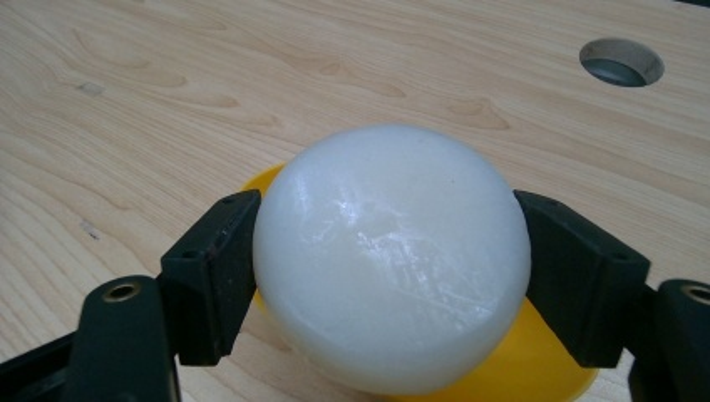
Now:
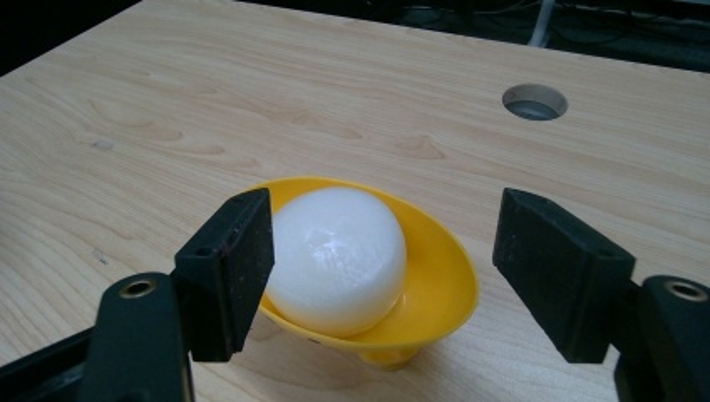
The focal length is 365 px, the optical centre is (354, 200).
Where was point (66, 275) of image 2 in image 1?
[49, 250]
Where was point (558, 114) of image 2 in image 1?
[647, 80]
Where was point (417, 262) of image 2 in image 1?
hidden
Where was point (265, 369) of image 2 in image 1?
[292, 388]
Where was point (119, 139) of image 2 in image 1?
[110, 82]
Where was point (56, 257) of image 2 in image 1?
[37, 226]
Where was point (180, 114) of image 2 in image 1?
[182, 54]
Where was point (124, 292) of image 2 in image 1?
on the gripper
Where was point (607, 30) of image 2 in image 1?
out of view
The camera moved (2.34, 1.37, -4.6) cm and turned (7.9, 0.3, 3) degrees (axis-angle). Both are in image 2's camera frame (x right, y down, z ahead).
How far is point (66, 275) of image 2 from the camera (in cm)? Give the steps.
Same point in image 1: (49, 250)
Lens distortion: small
With the camera's turn undone = (49, 250) rotated by (-7.9, -0.3, -3) degrees = (40, 320)
Disparity in y = 320 - 275 = 45 px
Pixels from centre = 320 - 200 = 120 px
Depth = (focal length × move down - pixels from centre × move ahead) / disparity = (365 × 1.37 - 120 × (-4.6)) / 45 = (500.05 - (-552)) / 45 = 1052.05 / 45 = 23.4 cm
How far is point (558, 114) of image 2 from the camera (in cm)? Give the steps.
Same point in image 1: (647, 80)
Lens distortion: small
With the camera's turn undone = (647, 80) rotated by (-7.9, -0.3, -3) degrees = (628, 120)
Disparity in x = 628 - 558 = 70 px
Pixels from centre = 628 - 354 = 274 px
Depth = (focal length × move right - pixels from centre × move ahead) / disparity = (365 × 2.34 - 274 × (-4.6)) / 70 = (854.1 - (-1260.4)) / 70 = 2114.5 / 70 = 30.2 cm
